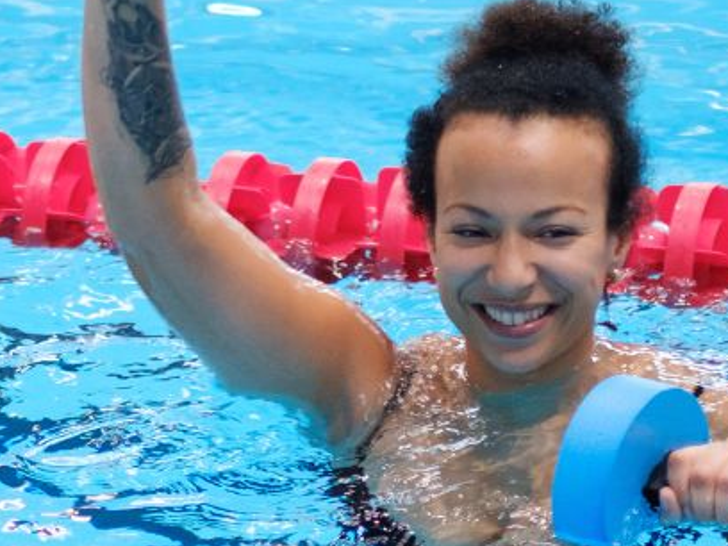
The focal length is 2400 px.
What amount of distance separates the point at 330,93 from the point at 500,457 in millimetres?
3828

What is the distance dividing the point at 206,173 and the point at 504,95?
11.2ft

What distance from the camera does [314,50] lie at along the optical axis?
26.0 ft

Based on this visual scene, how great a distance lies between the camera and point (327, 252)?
5899 millimetres

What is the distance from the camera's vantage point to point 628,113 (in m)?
3.81

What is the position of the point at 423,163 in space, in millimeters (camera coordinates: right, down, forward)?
(91, -170, 3745)

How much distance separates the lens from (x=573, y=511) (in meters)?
2.93

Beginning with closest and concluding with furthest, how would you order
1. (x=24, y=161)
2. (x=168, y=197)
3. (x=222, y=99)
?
(x=168, y=197), (x=24, y=161), (x=222, y=99)

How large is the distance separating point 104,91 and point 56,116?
159 inches

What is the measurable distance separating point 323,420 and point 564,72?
710mm

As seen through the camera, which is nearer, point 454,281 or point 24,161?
point 454,281

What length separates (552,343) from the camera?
11.9ft

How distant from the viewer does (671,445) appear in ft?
9.93

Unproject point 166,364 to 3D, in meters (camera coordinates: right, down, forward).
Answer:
(-0.42, 0.20, 5.11)

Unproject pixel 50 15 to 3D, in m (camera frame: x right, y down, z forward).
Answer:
(-1.08, -0.89, 8.26)

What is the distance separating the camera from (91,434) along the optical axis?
15.7ft

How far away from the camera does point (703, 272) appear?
5.77m

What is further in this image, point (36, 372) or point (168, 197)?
point (36, 372)

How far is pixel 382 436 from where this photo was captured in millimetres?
3914

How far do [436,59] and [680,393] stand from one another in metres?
4.80

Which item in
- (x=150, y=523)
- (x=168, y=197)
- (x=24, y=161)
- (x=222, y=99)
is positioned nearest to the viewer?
(x=168, y=197)

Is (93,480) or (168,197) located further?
(93,480)

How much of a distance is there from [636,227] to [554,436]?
13.8 inches
